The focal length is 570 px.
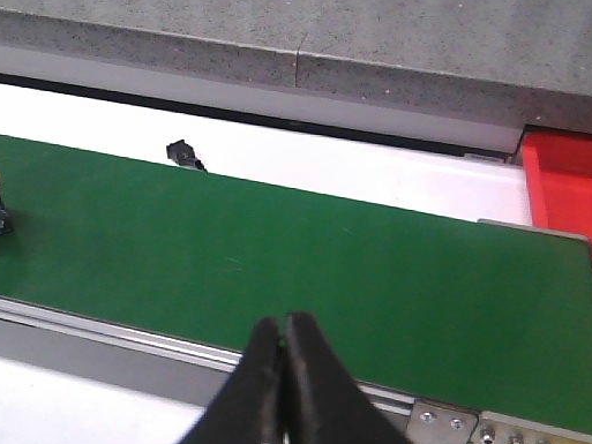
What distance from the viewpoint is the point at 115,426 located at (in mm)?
360

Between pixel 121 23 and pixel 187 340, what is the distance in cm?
36.8

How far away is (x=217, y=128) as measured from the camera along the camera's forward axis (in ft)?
1.961

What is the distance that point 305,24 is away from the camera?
1.873 ft

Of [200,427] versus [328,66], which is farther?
[328,66]

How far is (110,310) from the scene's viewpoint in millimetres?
337

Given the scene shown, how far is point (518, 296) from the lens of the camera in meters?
0.363

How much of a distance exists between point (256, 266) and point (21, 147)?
0.745 feet

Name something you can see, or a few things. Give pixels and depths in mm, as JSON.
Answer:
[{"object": "red bin", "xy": [587, 189], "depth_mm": 550}]

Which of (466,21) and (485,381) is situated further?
(466,21)

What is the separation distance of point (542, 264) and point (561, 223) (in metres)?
0.151

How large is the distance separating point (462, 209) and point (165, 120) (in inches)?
12.50

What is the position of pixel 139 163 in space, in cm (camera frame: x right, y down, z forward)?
(-12.2, -4.6, 43.9)

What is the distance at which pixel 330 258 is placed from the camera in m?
0.378

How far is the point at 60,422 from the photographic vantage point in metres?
0.359

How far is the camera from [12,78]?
2.108 feet

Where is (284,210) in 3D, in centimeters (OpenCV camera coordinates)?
(-0.8, -0.8, 40.9)
